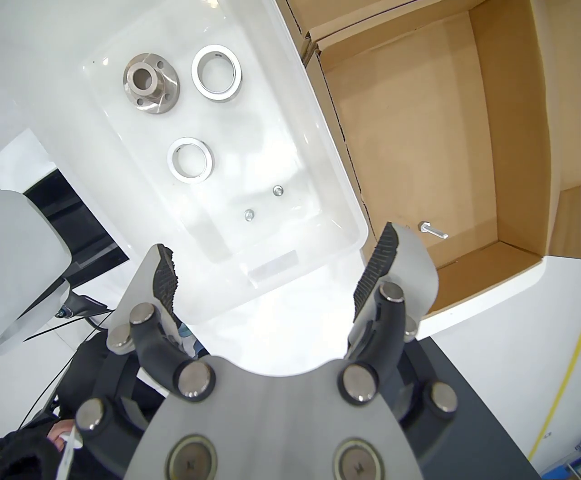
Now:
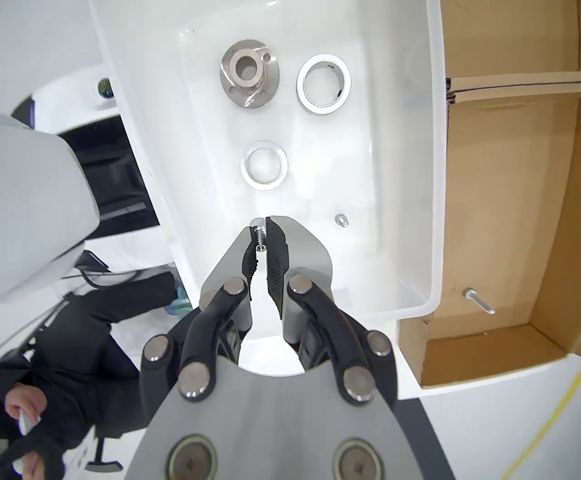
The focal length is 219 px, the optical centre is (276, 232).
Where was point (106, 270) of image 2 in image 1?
[106, 309]
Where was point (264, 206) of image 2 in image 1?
[203, 198]
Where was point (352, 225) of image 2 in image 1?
[290, 193]
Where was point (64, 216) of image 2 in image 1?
[35, 258]
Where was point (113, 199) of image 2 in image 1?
[90, 241]
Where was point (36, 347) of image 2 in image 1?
[60, 402]
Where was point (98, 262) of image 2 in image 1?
[96, 304]
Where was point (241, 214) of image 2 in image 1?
[187, 211]
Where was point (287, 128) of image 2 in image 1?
[201, 121]
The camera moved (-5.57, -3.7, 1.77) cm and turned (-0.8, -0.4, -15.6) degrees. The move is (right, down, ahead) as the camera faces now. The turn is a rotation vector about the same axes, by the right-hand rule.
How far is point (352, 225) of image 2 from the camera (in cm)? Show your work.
Match in image 1: (290, 193)
Lens distortion: small
Without the rotation = (290, 193) rotated by (0.8, 0.4, 15.6) degrees = (302, 195)
Disparity in x = 302 - 352 = -50 px
Pixels from centre = 302 - 276 = 26 px
Depth = (focal length × move right - pixels from centre × move ahead) / disparity = (219 × (-5.57) - 26 × 1.77) / (-50) = (-1219.83 - 46.02) / (-50) = -1265.85 / (-50) = 25.3 cm
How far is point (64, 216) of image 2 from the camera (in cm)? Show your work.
Match in image 1: (35, 258)
Lens distortion: too large to triangulate
Depth by eye ≈ 27.2 cm
